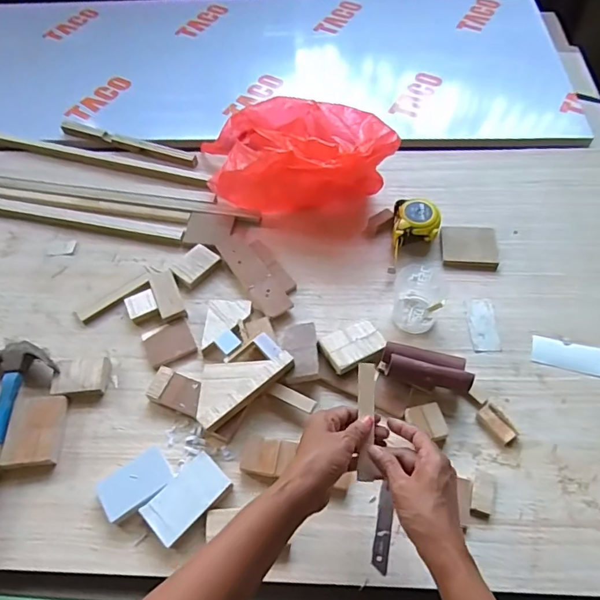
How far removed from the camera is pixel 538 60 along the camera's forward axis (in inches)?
79.78

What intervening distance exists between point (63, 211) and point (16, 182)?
0.10 m

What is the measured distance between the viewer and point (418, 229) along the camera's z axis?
68.9cm

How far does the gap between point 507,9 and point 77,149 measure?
1.79 metres

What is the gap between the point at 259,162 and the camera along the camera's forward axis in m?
0.69

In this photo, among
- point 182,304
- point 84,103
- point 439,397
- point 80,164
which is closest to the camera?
point 439,397

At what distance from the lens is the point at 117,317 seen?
665mm

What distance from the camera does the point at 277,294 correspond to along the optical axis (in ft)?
2.16

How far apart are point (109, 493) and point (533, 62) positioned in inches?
92.32

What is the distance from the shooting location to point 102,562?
500 mm

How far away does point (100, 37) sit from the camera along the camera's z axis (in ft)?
3.76

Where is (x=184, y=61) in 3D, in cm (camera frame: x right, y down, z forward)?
(-28.6, -58.9, 113.6)

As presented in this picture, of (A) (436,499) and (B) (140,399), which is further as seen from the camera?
(B) (140,399)

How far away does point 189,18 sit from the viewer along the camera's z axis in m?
1.09

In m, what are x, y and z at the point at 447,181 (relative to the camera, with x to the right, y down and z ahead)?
(0.248, -0.201, 0.777)

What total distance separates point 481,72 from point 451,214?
1723mm

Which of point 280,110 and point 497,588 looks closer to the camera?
point 497,588

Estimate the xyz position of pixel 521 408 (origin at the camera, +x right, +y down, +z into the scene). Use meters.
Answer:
(0.273, 0.135, 0.569)

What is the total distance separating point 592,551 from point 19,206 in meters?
0.93

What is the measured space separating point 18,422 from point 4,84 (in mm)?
1120

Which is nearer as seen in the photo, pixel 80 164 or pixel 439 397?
pixel 439 397

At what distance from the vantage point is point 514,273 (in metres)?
0.68

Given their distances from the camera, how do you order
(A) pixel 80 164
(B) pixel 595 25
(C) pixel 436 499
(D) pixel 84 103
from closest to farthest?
(C) pixel 436 499
(A) pixel 80 164
(D) pixel 84 103
(B) pixel 595 25
